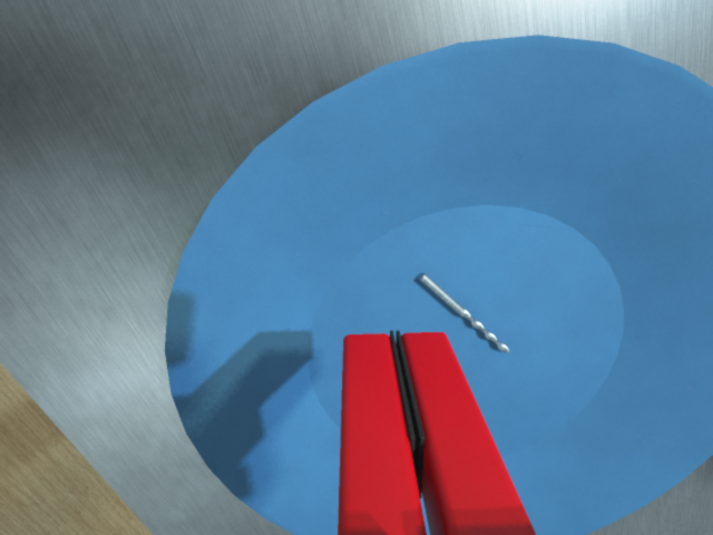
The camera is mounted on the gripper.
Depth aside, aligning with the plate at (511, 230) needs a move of 2.0 in right and 0.7 in up.
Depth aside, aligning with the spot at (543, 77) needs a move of 1.7 in right and 2.6 in up.
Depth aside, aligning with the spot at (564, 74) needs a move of 1.9 in right and 2.7 in up.
